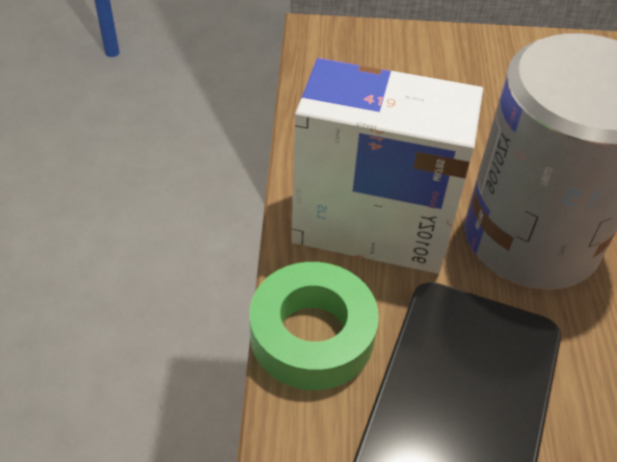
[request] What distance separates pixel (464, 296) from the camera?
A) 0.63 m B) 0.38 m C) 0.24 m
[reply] B
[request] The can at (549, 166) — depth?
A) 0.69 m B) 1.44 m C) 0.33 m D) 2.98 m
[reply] C
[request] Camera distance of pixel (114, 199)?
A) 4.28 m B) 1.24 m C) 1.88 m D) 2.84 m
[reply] B
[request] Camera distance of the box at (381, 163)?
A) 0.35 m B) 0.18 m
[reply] A
